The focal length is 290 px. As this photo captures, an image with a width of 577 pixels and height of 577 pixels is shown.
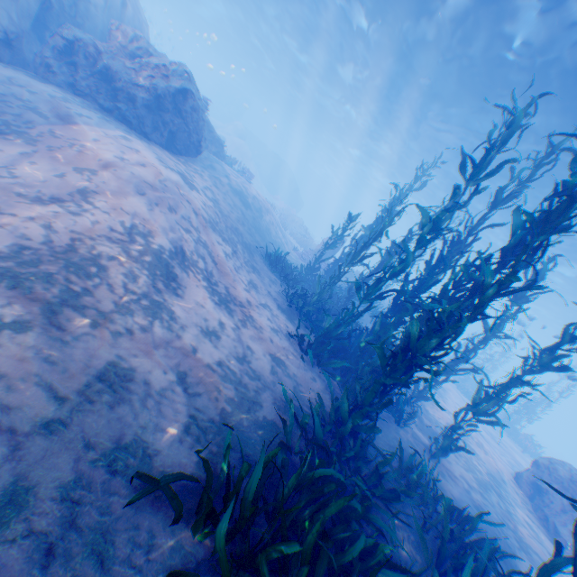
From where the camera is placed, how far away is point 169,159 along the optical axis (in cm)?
953

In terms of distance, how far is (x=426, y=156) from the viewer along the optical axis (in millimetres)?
24719

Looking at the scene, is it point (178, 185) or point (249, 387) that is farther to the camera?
point (178, 185)

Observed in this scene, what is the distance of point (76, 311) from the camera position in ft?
11.3

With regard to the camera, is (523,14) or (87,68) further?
(523,14)

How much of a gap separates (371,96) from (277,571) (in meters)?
27.9

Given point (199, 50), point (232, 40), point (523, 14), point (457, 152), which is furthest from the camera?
point (199, 50)

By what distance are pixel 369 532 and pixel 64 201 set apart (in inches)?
270

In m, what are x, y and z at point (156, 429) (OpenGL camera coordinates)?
(-1.37, -1.46, -2.99)

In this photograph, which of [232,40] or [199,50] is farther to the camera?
[199,50]

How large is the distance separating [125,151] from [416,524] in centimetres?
932

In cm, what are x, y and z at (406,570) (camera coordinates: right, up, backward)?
(124, -296, -303)

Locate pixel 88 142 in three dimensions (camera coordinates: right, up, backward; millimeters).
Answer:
(-4632, 3377, -6691)

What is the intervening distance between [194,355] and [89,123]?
7556mm

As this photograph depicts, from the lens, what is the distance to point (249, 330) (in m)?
5.98

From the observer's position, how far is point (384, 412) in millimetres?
7582

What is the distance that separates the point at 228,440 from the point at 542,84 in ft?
57.3

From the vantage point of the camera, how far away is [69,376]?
287 centimetres

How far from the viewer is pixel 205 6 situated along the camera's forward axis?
110 feet

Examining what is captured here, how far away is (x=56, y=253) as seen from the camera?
3.95 metres

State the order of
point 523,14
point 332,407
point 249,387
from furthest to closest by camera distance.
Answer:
point 523,14
point 332,407
point 249,387

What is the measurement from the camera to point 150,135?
10031 millimetres

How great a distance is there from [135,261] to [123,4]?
1553 cm
